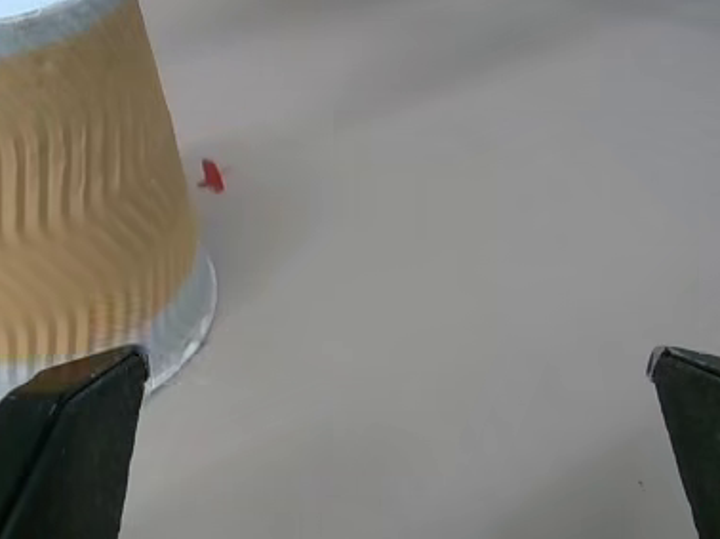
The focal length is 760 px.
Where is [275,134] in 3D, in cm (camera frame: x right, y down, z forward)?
(-2.7, -4.3, 24.1)

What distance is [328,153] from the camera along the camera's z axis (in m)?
0.236

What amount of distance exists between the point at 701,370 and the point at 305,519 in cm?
8.6

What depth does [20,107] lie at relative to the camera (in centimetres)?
12.5

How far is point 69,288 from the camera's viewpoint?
0.480 ft

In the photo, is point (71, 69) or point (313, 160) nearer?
point (71, 69)

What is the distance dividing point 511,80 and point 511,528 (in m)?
0.172

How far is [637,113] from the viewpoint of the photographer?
26.0 centimetres

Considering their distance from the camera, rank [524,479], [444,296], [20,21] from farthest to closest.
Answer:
[444,296] → [524,479] → [20,21]

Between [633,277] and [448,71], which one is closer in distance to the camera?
[633,277]

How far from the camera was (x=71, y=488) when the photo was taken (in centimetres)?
7.2

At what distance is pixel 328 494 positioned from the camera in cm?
15.3

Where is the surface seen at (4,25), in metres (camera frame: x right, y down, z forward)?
(-0.056, -0.038, 0.118)

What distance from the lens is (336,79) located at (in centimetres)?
26.5

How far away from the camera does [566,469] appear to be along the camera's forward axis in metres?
0.157

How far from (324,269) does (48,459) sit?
0.136m

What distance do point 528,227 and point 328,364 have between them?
76 mm

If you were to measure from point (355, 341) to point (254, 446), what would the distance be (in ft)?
0.124

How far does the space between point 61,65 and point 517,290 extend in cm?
12.3

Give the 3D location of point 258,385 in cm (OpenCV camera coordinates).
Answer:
(-2.4, 2.7, 17.3)

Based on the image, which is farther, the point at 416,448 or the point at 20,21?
the point at 416,448

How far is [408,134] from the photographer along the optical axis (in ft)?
0.804

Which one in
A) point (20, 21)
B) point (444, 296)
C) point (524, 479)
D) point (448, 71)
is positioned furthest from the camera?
point (448, 71)
